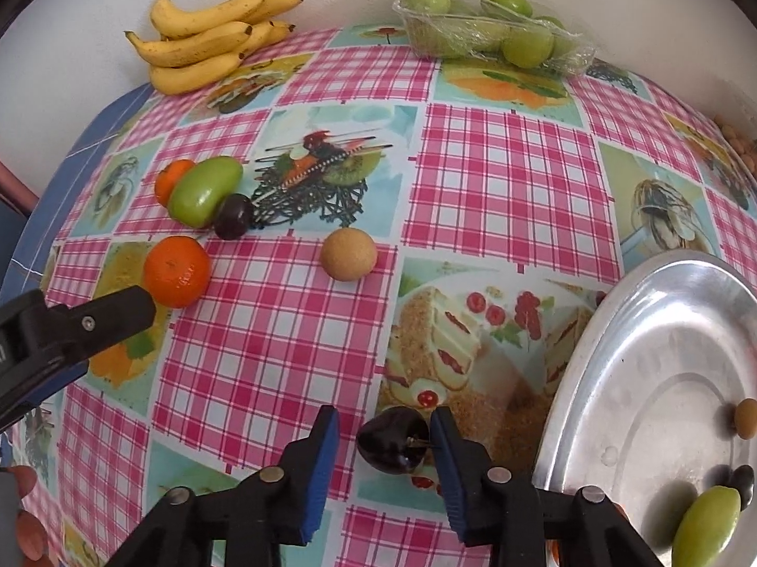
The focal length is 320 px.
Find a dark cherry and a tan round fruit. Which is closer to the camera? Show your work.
Dark cherry: pixel (394, 445), depth ≈ 11.2 cm
Tan round fruit: pixel (348, 253), depth ≈ 13.8 cm
Depths: 11.2 < 13.8
Answer: dark cherry
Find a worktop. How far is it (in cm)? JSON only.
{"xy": [506, 172], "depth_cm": 16.4}
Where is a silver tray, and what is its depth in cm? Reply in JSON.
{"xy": [636, 328], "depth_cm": 12.4}
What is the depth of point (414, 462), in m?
0.114
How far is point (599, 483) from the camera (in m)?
0.113
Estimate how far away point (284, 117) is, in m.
0.202
